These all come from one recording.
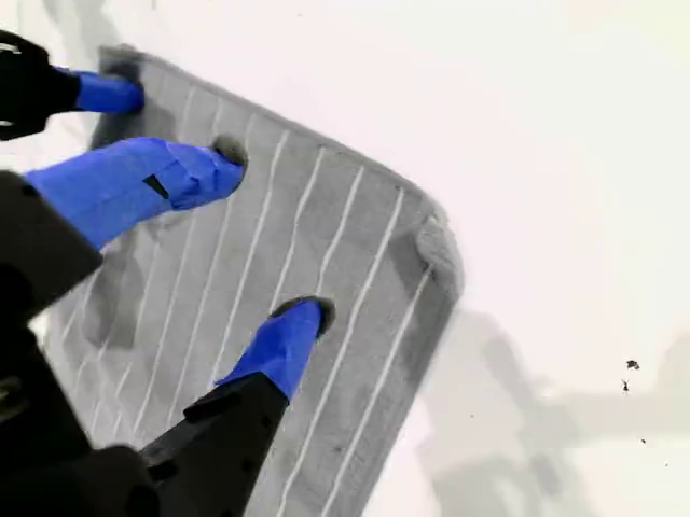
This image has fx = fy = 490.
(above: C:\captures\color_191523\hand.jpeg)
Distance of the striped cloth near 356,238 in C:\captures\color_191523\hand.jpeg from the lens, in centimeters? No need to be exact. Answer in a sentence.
In camera coordinates, the striped cloth near 356,238 in C:\captures\color_191523\hand.jpeg has a depth of 23 centimeters.
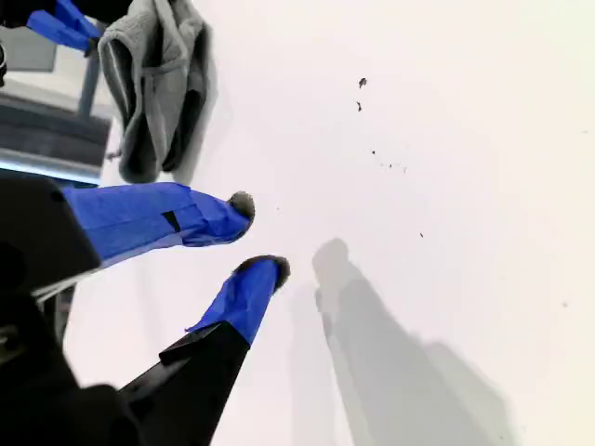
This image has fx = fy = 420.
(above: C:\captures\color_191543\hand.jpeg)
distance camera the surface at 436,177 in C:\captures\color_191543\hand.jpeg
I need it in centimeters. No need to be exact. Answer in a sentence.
The camera sees the surface at 436,177 in C:\captures\color_191543\hand.jpeg at a depth of 12 centimeters.
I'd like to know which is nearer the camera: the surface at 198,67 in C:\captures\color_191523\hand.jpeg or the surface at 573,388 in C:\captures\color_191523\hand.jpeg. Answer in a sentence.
From the camera's viewpoint, the closer of the surface at 198,67 in C:\captures\color_191523\hand.jpeg and the surface at 573,388 in C:\captures\color_191523\hand.jpeg is the surface at 573,388 in C:\captures\color_191523\hand.jpeg.
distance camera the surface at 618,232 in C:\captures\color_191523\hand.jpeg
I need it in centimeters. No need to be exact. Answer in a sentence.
Seen from the camera, the surface at 618,232 in C:\captures\color_191523\hand.jpeg lies at a depth of 17 centimeters.
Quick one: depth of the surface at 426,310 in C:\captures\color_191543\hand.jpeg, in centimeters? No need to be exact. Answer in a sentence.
The distance between the camera and the surface at 426,310 in C:\captures\color_191543\hand.jpeg comes out to 11 centimeters.
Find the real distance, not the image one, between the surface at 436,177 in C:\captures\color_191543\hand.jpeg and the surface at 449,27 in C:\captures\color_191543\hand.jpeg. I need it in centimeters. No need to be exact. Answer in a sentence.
The distance separating the surface at 436,177 in C:\captures\color_191543\hand.jpeg and the surface at 449,27 in C:\captures\color_191543\hand.jpeg is roughly 4 centimeters.
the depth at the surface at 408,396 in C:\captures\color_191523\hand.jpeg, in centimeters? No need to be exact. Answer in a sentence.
From where the picture was taken, the surface at 408,396 in C:\captures\color_191523\hand.jpeg is about 22 centimeters away.
